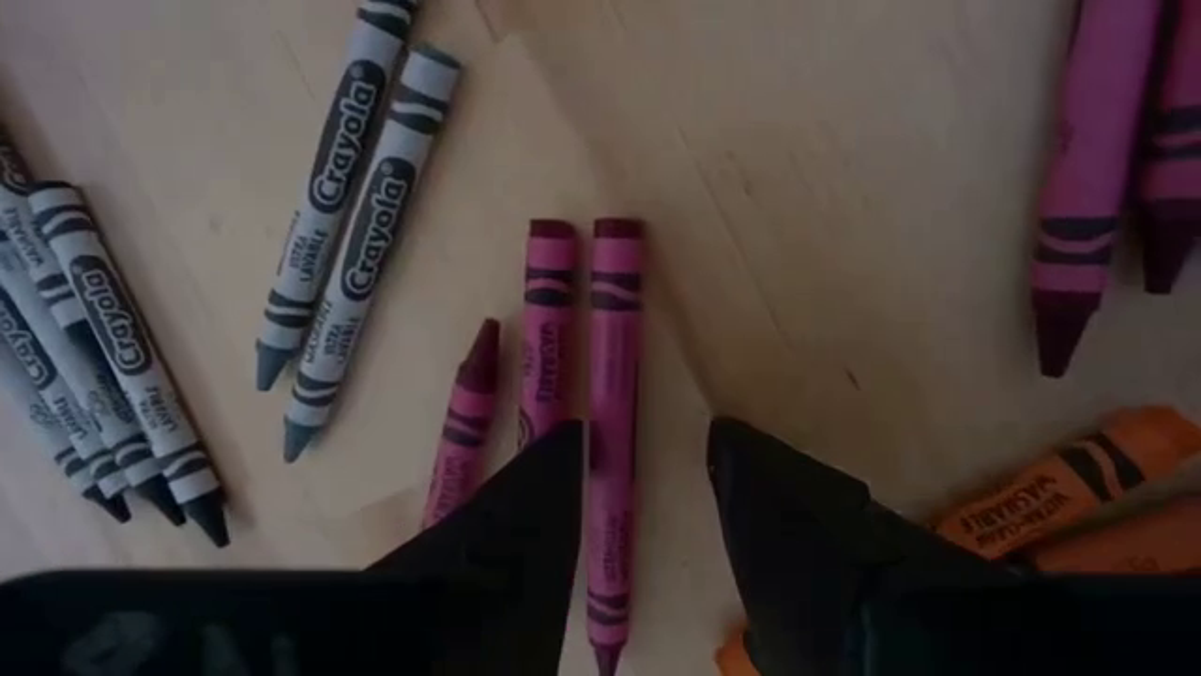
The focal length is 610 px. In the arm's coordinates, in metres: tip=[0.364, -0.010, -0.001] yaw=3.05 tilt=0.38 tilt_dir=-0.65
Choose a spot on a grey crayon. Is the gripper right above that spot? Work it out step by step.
Grey crayon: at (432, 68)
Spot straight below the gripper: (664, 445)
Offset right in the picture ≈ -0.037 m
Offset up in the picture ≈ 0.066 m
Picture right, in the arm's axes = (cos(yaw), sin(yaw)) = (cos(3.05), sin(3.05)) = (-0.996, 0.091)
Picture up, in the arm's axes = (-sin(yaw), cos(yaw)) = (-0.091, -0.996)
Move = offset right * picture right + offset up * picture up = -0.037 * (-0.996, 0.091) + 0.066 * (-0.091, -0.996) = (0.031, -0.069) m
New position = tip + move = (0.364, -0.010) + (0.031, -0.069) = (0.395, -0.079) m
Length of the move = sqrt(0.031^2 + (-0.069)^2) = 0.076 m
Lined up (within 0.02 m)? 0.076 >= 0.02, so no
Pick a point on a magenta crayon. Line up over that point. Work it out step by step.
Magenta crayon: at (1102, 87)
Spot straight below the gripper: (664, 445)
Offset right in the picture ≈ 0.060 m
Offset up in the picture ≈ 0.056 m
Picture right, in the arm's axes = (cos(yaw), sin(yaw)) = (cos(3.05), sin(3.05)) = (-0.996, 0.091)
Picture up, in the arm's axes = (-sin(yaw), cos(yaw)) = (-0.091, -0.996)
Move = offset right * picture right + offset up * picture up = 0.060 * (-0.996, 0.091) + 0.056 * (-0.091, -0.996) = (-0.065, -0.050) m
New position = tip + move = (0.364, -0.010) + (-0.065, -0.050) = (0.299, -0.060) m
Length of the move = sqrt((-0.065)^2 + (-0.050)^2) = 0.082 m
Already lined up (within 0.02 m)? 0.082 >= 0.02, so no
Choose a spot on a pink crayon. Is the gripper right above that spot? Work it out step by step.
Pink crayon: at (552, 233)
Spot straight below the gripper: (664, 445)
Offset right in the picture ≈ -0.018 m
Offset up in the picture ≈ 0.039 m
Picture right, in the arm's axes = (cos(yaw), sin(yaw)) = (cos(3.05), sin(3.05)) = (-0.996, 0.091)
Picture up, in the arm's axes = (-sin(yaw), cos(yaw)) = (-0.091, -0.996)
Move = offset right * picture right + offset up * picture up = -0.018 * (-0.996, 0.091) + 0.039 * (-0.091, -0.996) = (0.014, -0.040) m
New position = tip + move = (0.364, -0.010) + (0.014, -0.040) = (0.378, -0.050) m
Length of the move = sqrt(0.014^2 + (-0.040)^2) = 0.042 m
Lined up (within 0.02 m)? 0.042 >= 0.02, so no
